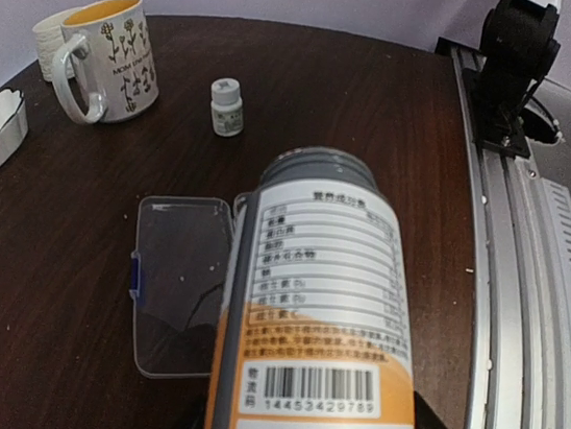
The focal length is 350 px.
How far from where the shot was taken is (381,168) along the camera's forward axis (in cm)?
30.6

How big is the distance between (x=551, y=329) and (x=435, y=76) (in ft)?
1.217

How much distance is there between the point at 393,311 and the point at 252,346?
32 millimetres

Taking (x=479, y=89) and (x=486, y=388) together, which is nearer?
(x=486, y=388)

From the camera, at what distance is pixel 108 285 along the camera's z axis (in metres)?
0.225

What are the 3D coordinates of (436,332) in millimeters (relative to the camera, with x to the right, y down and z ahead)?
(99, 77, 207)

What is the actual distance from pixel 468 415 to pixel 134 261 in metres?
0.227

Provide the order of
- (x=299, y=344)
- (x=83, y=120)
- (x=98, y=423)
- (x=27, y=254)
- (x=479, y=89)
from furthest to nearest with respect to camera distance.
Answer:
(x=479, y=89) → (x=83, y=120) → (x=27, y=254) → (x=98, y=423) → (x=299, y=344)

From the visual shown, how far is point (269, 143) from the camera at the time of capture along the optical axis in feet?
1.061

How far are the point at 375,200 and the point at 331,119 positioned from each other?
28.1cm

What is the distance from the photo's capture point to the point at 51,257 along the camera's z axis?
0.777ft

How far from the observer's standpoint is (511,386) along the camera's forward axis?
0.584 ft

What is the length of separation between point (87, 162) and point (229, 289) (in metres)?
0.296

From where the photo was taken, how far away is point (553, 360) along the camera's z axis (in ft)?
0.606

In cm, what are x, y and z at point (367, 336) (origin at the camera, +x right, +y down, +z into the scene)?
(1.6, 2.5, 6.7)

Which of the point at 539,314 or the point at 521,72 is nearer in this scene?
the point at 539,314

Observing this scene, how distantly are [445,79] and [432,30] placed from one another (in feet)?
0.525

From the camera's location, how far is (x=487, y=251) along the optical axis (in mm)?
251

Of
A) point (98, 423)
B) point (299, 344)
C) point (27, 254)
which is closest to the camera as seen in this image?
point (299, 344)

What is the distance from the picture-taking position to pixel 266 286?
2.96 inches

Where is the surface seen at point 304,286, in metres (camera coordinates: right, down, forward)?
(0.004, 0.015, 0.072)

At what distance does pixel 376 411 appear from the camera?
0.058 m

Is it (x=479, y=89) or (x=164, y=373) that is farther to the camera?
(x=479, y=89)
